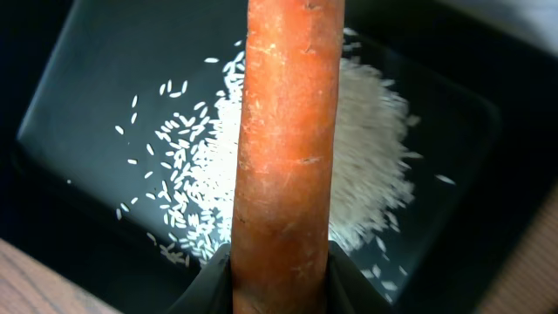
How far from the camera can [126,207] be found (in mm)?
172

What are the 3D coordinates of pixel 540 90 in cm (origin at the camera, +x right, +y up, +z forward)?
(11.5, 3.0, 12.4)

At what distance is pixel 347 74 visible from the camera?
0.153 meters

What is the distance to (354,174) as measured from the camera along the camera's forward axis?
155mm

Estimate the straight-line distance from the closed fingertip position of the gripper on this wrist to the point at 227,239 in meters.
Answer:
0.078

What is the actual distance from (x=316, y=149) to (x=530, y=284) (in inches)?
6.39

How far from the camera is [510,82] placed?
0.428 feet

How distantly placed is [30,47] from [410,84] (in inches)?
8.58

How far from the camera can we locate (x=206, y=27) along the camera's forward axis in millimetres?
161

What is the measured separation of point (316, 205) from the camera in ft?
0.242

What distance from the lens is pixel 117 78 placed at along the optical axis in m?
0.169

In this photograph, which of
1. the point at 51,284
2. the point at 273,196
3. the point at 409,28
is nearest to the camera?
the point at 273,196

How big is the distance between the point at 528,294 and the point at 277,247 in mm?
163

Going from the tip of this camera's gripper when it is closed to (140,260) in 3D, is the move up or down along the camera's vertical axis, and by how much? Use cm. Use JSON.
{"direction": "down", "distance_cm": 2.6}

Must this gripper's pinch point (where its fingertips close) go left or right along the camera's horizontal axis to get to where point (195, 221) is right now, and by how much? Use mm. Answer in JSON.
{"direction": "left", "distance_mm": 49}

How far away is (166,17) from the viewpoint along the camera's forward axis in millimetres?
164

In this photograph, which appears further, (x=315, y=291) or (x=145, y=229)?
(x=145, y=229)

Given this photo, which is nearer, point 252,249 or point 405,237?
point 252,249

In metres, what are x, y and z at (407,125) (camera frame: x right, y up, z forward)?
(0.068, 0.017, 0.151)

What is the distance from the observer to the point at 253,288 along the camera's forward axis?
0.074 m

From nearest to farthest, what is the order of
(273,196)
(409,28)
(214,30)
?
1. (273,196)
2. (409,28)
3. (214,30)

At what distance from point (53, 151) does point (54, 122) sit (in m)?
0.018

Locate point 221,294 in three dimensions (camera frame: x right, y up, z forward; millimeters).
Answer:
(-15, -33, 68)

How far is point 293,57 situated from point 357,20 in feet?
0.318

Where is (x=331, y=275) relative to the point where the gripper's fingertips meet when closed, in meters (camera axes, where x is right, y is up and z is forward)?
(0.014, 0.002, -0.020)

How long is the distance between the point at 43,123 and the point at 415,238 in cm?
23.4

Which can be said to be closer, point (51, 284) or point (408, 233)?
point (408, 233)
